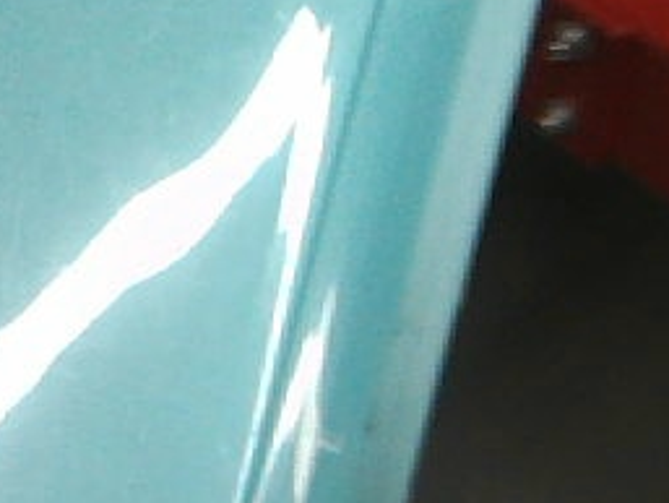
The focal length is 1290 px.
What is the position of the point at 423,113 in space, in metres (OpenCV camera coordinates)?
(0.009, -0.014, 0.129)

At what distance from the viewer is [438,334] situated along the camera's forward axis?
10.7cm

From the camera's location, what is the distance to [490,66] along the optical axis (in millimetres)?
113

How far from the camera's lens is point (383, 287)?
4.67 inches

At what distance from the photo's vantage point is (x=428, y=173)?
115mm

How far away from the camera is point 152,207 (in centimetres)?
18.5

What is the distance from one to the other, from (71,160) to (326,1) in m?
0.044

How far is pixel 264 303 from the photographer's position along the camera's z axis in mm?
183

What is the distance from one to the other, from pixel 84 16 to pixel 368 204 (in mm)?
68

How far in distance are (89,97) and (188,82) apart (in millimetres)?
15

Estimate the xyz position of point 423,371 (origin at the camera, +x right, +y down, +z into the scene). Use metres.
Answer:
(0.007, 0.010, 0.106)

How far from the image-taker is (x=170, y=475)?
17.5 centimetres

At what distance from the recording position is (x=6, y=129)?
18.6cm

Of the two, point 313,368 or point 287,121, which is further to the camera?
point 287,121

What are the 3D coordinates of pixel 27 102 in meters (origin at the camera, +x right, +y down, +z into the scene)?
(-0.045, -0.022, 0.187)

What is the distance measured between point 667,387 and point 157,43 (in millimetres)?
1197

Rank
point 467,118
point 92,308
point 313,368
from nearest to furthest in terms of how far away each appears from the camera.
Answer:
point 467,118, point 313,368, point 92,308

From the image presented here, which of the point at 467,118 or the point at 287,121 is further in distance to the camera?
the point at 287,121

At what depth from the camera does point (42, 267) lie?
0.596ft

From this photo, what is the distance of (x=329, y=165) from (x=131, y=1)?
0.039 meters

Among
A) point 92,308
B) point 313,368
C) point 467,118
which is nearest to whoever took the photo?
point 467,118

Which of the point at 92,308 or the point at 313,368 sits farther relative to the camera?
the point at 92,308
